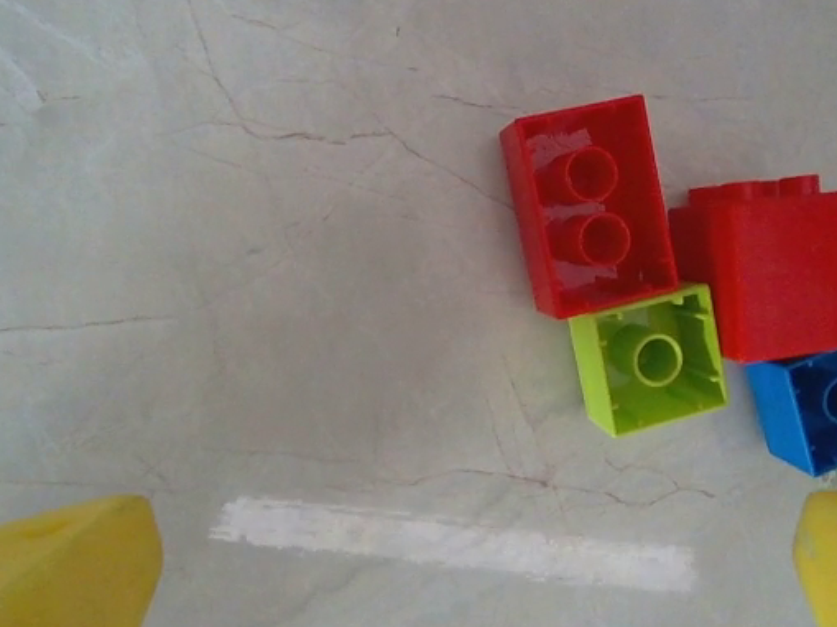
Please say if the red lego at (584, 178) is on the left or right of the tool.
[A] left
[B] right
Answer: B
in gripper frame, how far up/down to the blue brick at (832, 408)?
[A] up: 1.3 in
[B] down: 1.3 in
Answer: B
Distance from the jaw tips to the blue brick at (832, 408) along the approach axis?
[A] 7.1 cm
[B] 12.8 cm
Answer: A
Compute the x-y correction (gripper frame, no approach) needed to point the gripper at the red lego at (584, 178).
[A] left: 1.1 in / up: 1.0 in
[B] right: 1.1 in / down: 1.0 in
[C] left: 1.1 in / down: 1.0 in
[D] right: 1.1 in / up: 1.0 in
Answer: D
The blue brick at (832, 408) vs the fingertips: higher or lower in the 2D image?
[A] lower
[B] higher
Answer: B
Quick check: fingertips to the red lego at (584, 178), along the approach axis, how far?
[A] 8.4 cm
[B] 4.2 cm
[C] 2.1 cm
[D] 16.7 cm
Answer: A
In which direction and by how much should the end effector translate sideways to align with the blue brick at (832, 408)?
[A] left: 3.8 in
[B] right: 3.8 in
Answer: B
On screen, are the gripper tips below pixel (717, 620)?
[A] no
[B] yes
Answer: A
